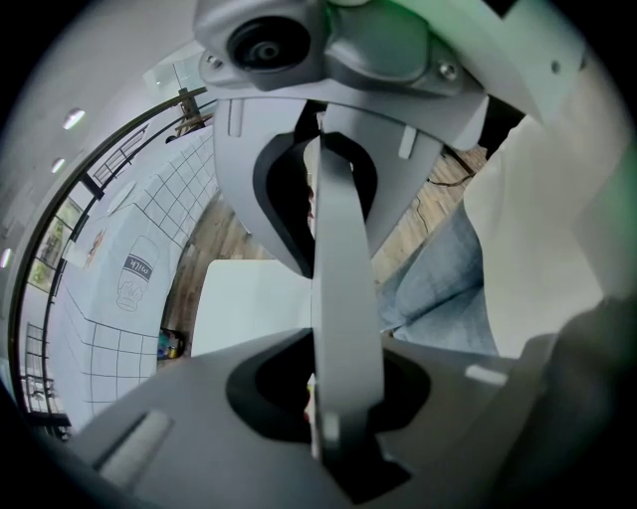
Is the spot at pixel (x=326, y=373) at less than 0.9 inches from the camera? nope
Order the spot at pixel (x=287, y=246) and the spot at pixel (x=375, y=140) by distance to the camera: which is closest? the spot at pixel (x=375, y=140)
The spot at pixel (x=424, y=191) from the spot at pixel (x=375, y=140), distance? 67.9 inches
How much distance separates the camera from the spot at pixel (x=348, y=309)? 2.1 inches
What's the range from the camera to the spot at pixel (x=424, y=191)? 50.9 inches
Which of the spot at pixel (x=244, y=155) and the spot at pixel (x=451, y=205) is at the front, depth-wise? the spot at pixel (x=244, y=155)
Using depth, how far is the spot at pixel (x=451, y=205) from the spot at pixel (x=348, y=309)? 72.5 inches
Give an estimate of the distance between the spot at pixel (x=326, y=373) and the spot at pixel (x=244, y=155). 3.4 inches
